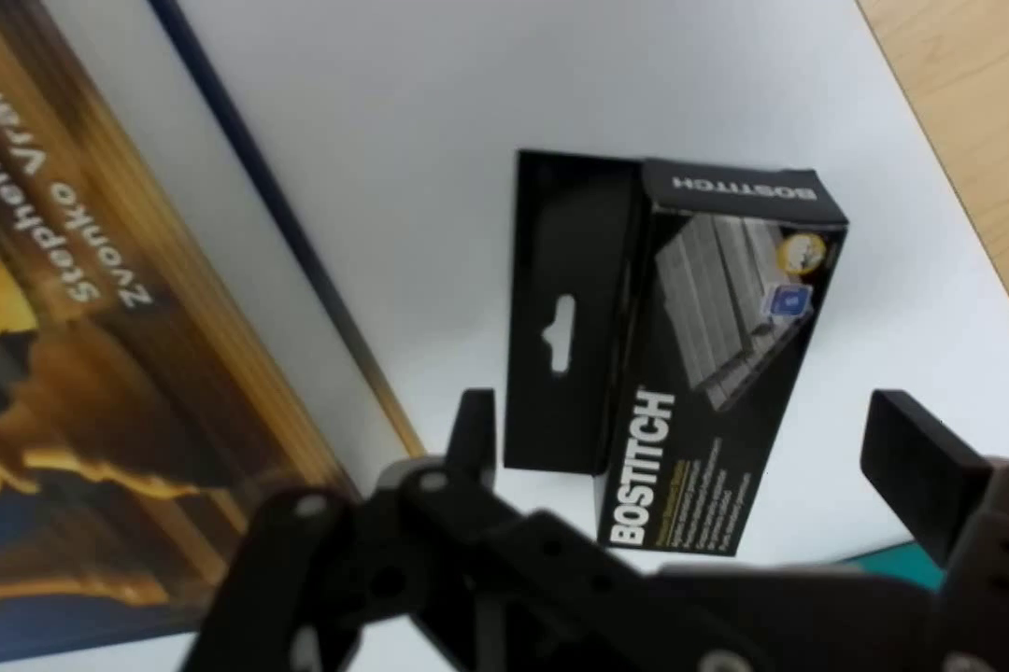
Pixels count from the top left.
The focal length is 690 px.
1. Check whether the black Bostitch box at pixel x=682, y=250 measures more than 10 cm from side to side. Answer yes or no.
no
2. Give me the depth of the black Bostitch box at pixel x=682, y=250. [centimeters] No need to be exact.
15
